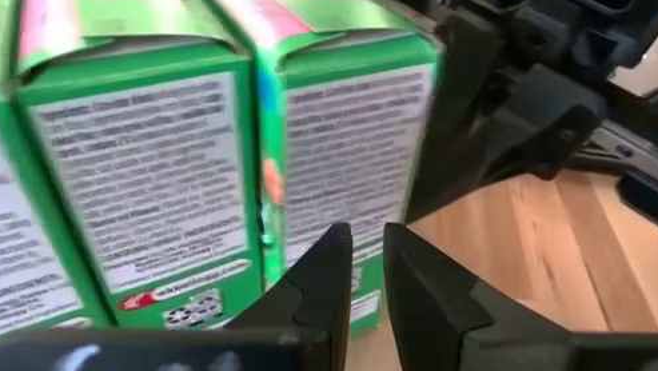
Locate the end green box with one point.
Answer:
(343, 126)

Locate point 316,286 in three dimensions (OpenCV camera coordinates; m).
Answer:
(-0.002, 0.016, 0.071)

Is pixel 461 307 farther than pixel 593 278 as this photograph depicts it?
No

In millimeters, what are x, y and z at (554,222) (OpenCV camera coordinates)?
(231, 37, 439)

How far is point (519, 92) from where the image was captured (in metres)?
0.160

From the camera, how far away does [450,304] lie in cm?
6.6

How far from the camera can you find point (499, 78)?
17.5 cm

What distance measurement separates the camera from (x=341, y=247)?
8.9 centimetres

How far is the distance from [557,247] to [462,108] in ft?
1.022

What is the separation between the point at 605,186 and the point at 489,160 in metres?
0.418

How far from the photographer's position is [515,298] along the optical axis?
36.7cm

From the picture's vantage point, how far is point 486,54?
16.3 cm

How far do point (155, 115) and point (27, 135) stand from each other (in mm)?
22

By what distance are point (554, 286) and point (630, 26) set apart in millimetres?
281

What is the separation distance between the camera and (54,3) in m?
0.090

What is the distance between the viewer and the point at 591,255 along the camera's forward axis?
40.7 centimetres

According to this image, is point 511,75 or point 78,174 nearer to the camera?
point 78,174

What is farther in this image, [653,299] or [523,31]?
[653,299]
